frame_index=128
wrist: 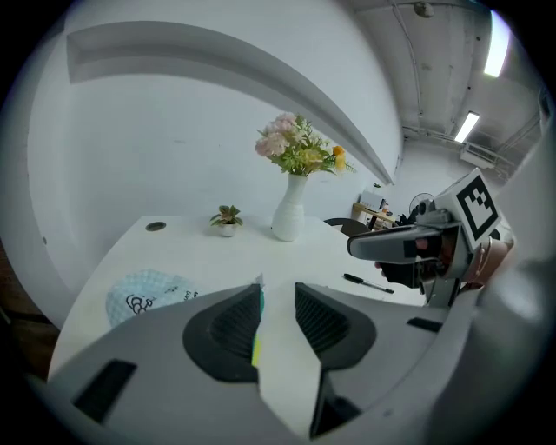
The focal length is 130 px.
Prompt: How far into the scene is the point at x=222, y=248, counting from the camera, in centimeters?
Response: 31.5

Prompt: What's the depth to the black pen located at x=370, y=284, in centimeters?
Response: 26.6

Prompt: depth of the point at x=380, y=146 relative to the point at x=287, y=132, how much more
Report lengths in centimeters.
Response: 113.9

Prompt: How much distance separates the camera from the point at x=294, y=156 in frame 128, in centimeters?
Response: 28.5

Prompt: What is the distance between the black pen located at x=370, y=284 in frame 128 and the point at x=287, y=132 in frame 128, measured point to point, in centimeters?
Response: 39.4

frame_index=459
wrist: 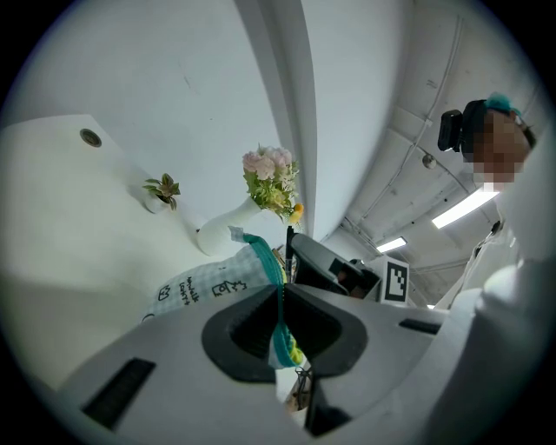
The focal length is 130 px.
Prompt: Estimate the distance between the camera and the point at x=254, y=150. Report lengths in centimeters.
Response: 64.3

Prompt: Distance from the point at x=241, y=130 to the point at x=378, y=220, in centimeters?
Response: 389.6

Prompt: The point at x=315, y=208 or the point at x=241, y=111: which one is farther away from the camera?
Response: point at x=315, y=208

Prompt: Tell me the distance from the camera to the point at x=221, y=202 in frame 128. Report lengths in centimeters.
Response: 61.4

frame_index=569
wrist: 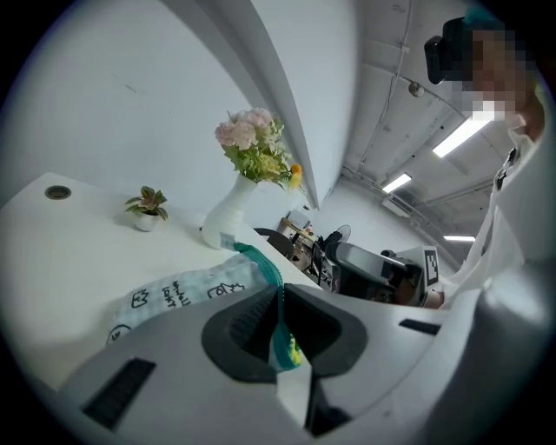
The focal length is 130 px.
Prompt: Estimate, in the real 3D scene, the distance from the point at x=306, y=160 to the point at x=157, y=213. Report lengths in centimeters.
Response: 134.4

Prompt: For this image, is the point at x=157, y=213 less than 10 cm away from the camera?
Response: no

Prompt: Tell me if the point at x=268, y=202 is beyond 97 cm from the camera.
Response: yes

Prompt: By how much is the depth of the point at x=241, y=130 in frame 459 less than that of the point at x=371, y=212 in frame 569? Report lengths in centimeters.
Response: 370.7

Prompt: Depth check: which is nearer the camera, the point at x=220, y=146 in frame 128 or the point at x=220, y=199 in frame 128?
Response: point at x=220, y=146 in frame 128

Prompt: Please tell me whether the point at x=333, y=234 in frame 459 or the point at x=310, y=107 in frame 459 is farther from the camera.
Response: point at x=333, y=234 in frame 459

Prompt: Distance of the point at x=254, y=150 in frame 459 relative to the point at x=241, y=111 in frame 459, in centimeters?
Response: 21.5

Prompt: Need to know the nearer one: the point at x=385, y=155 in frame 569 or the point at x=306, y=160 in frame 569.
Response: point at x=306, y=160 in frame 569

